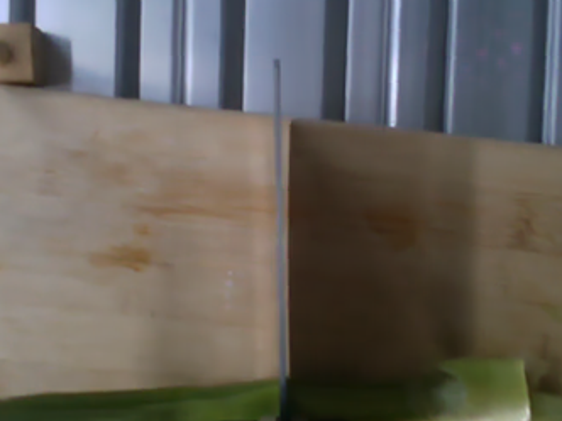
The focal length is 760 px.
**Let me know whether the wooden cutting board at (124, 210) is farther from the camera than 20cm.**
yes

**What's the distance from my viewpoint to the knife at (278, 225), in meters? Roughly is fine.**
0.27m

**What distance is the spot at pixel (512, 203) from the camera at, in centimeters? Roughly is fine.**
27cm

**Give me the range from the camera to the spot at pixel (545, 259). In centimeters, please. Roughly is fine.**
27cm

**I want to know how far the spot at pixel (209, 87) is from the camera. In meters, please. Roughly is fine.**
0.29m

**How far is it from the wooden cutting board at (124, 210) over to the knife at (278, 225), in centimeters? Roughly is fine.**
5cm

